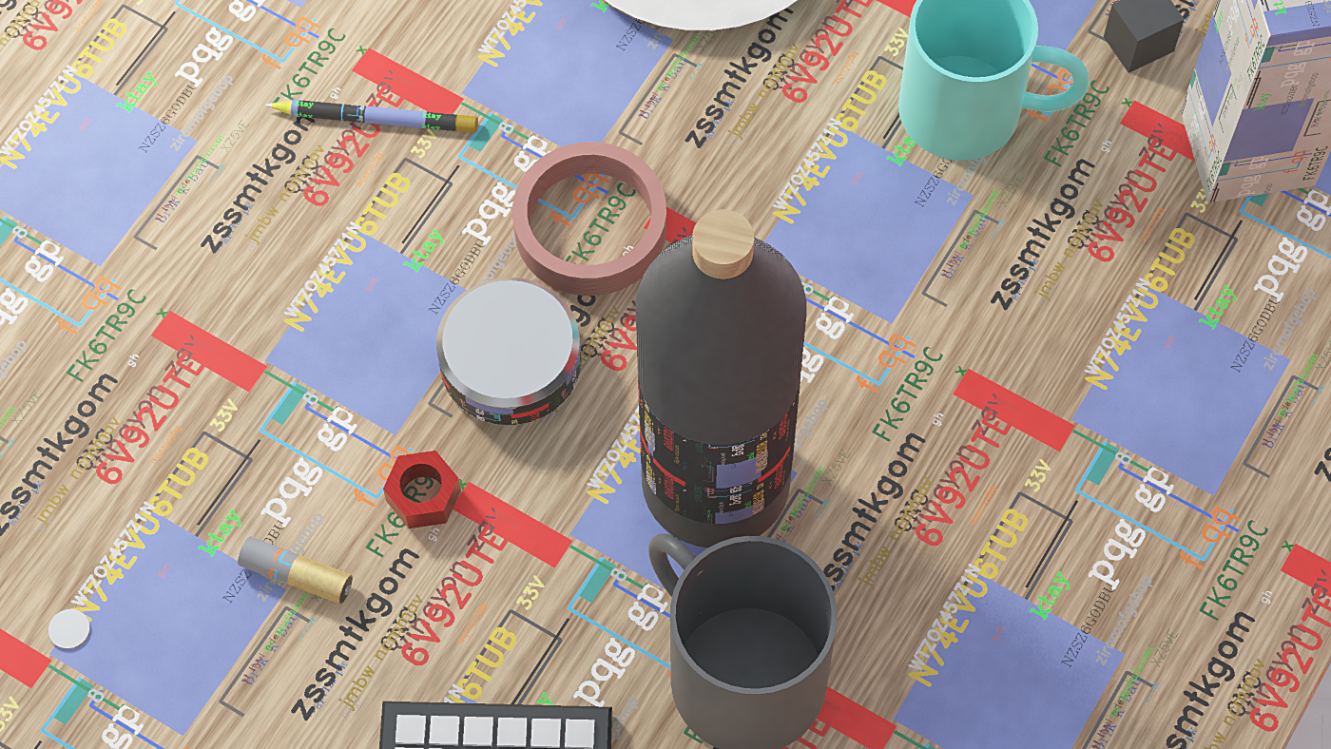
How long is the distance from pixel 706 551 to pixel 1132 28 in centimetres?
46.6

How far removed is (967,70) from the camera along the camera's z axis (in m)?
1.72

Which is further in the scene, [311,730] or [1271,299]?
[1271,299]

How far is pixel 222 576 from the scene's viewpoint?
158.6 cm

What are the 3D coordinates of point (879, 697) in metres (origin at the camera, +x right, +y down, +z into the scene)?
(0.122, 0.184, 1.554)

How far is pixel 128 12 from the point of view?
68.73 inches

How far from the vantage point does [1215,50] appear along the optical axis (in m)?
1.61

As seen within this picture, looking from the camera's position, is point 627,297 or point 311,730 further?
point 627,297

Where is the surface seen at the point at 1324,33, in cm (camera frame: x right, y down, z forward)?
(36.6, -18.9, 151.4)

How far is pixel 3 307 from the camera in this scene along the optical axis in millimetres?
1659

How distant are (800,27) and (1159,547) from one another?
0.41m

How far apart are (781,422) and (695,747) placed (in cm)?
20.7

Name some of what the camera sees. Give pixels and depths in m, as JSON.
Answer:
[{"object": "can", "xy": [509, 351], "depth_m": 1.607}, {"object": "battery", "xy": [295, 569], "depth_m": 1.569}]

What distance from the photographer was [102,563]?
1590 millimetres

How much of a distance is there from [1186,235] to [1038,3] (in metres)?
0.19

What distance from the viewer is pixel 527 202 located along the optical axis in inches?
65.35

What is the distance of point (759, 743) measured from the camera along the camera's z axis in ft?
4.99
